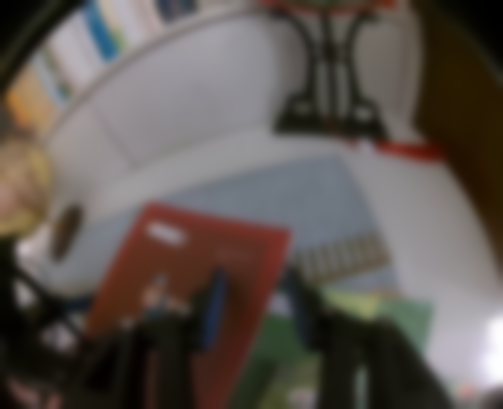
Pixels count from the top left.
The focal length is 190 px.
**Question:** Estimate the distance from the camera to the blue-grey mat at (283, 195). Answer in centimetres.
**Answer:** 18.1 centimetres

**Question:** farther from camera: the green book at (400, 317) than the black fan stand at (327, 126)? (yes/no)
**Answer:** no

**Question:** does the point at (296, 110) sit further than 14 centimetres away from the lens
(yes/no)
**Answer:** yes

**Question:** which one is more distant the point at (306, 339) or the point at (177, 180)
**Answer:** the point at (177, 180)

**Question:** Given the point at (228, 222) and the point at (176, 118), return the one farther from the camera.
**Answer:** the point at (176, 118)

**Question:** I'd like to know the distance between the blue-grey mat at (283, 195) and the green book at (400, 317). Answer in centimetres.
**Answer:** 14.7 centimetres

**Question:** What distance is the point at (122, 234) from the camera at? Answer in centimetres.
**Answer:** 20.9 centimetres

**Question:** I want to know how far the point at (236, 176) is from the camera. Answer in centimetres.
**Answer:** 20.9 centimetres

